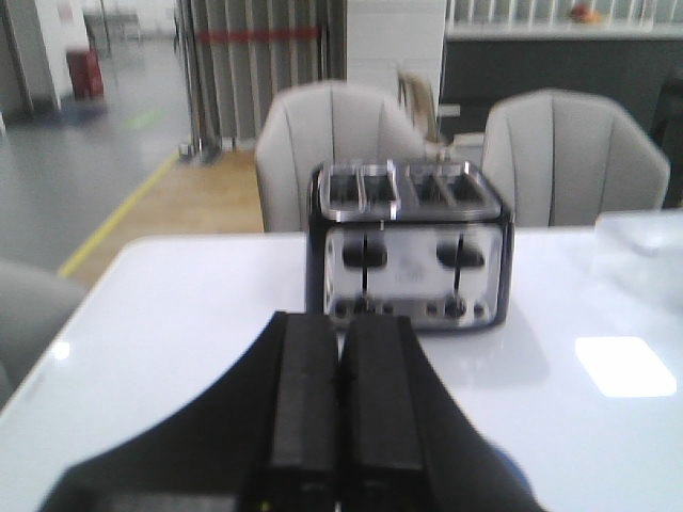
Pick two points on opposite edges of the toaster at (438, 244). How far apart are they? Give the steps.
Actual size ≈ 24.9 cm
Endpoints: (308, 243), (511, 246)
Size in pixels = √((511 − 308)² + (246 − 243)²) = 203 px
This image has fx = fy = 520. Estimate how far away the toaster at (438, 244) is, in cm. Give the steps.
Depth = focal length × actual size ÷ size in pixels = 520 × 24.9 ÷ 203 = 63.8 cm
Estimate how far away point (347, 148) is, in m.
1.568
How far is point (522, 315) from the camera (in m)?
0.746
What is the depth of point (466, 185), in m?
0.735
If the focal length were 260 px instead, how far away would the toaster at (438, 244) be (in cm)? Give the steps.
Depth = focal length × actual size ÷ size in pixels = 260 × 24.9 ÷ 203 = 31.9 cm
